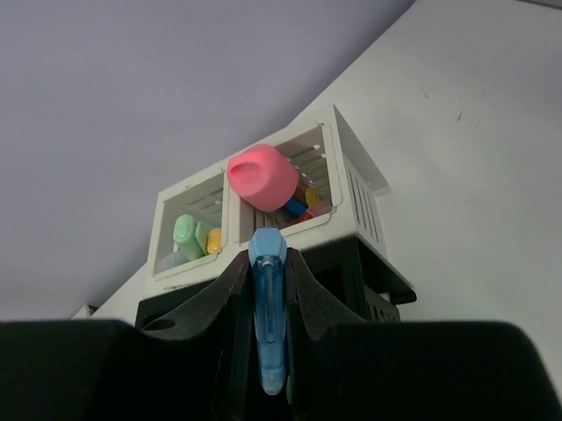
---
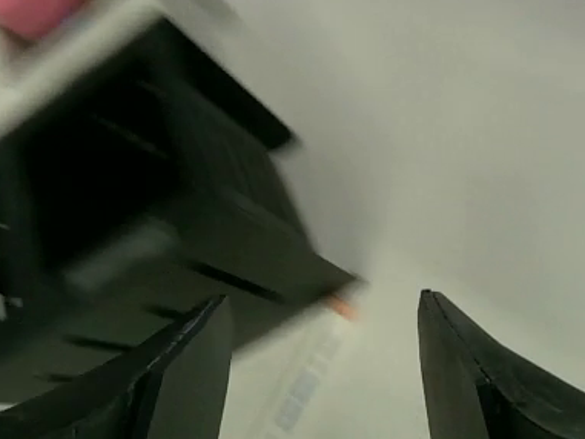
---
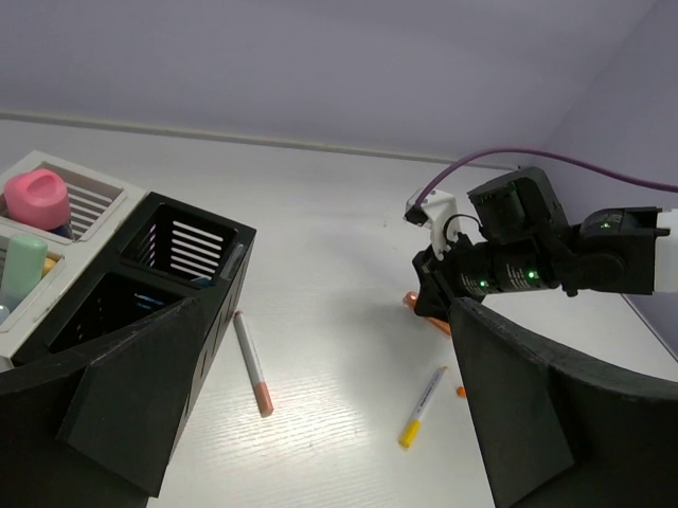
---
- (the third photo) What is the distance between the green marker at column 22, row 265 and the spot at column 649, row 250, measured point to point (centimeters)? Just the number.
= 48
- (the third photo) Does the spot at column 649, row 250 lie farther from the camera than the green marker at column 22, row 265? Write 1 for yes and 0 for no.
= 1
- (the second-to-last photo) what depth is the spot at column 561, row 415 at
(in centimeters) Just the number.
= 7
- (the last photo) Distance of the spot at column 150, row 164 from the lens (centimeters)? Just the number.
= 60
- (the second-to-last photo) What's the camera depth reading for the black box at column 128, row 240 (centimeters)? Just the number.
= 22
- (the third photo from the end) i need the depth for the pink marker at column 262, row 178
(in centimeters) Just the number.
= 23
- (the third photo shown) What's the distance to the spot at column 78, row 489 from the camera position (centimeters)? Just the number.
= 8
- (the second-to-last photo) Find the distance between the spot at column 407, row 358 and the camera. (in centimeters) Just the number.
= 31
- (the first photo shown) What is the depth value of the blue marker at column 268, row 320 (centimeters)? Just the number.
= 13
